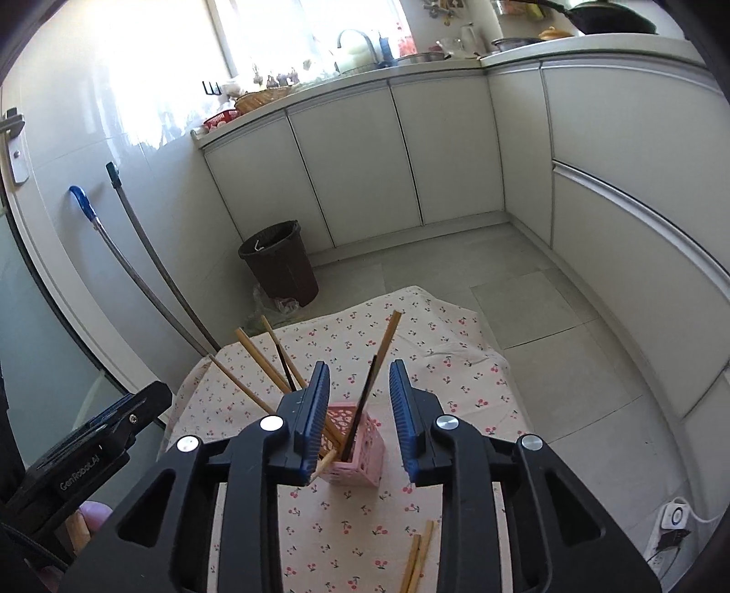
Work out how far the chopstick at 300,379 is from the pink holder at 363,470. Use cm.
12.1 centimetres
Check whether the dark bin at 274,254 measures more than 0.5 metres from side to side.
no
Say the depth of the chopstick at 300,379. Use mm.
296 millimetres
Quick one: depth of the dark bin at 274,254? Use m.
0.937 metres
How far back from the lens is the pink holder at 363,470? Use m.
0.258 metres
